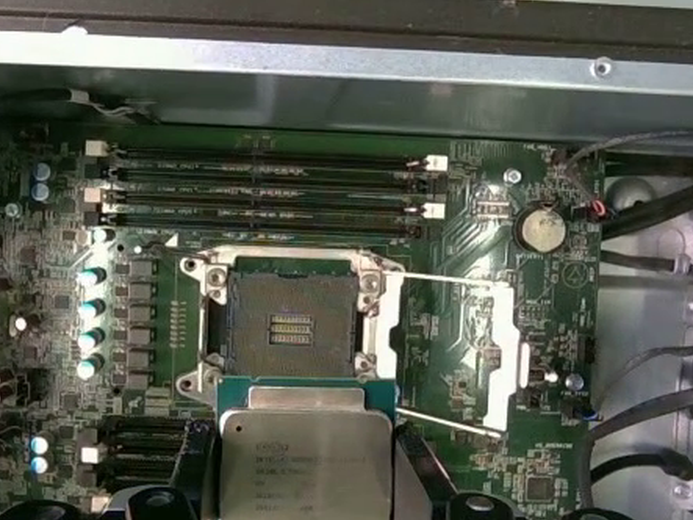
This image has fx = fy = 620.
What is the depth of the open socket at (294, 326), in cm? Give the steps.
Real size ≈ 8.6 cm
Edges: (200, 324), (391, 329)
Apparent size = √((391 − 200)² + (329 − 324)²) = 191 px
Depth = focal length × real size / apparent size = 620 × 8.6 / 191 = 27.9 cm
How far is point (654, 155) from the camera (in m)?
0.302
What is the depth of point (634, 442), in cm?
30.7
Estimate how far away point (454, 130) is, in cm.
27.0
